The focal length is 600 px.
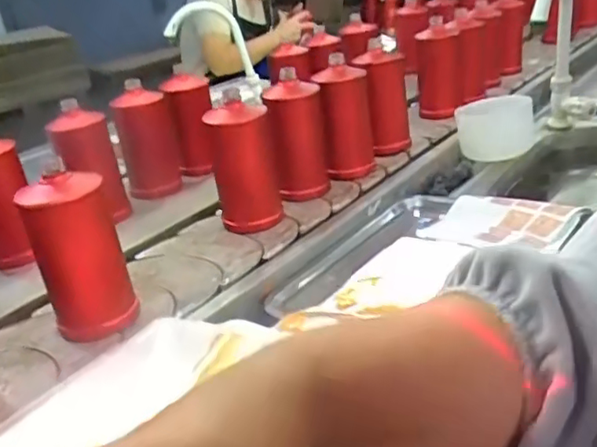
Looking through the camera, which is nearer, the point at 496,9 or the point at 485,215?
the point at 485,215

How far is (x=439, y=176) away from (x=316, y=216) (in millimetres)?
250

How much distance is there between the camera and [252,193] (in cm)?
85.9

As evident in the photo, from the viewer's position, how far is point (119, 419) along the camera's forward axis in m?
0.519

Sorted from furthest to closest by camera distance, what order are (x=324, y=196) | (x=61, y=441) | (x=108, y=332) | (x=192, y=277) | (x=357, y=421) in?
(x=324, y=196), (x=192, y=277), (x=108, y=332), (x=61, y=441), (x=357, y=421)

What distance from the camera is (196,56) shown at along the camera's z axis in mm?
2130

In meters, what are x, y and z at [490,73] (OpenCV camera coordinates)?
(0.605, -0.474, 1.894)

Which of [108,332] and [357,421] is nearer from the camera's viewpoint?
[357,421]

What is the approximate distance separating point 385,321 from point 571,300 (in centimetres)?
8.2

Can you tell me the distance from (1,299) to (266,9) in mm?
1677

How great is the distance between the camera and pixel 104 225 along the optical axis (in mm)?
638

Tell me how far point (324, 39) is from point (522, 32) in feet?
2.594

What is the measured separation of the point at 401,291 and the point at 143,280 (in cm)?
32.1

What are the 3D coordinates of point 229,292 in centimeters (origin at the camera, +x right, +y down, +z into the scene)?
(-7.7, 7.8, 67.7)

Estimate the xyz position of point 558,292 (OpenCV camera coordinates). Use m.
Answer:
(0.107, 0.028, 0.247)

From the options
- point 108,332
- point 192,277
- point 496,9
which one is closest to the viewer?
point 108,332

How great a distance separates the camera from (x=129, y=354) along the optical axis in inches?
22.25

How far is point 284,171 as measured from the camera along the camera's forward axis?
0.897 m

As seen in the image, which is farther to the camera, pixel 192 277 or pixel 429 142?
pixel 429 142

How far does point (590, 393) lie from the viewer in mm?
238

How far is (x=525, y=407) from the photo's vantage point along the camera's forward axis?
0.810 feet

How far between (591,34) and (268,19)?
1076 mm

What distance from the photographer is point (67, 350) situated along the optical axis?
2.107 feet
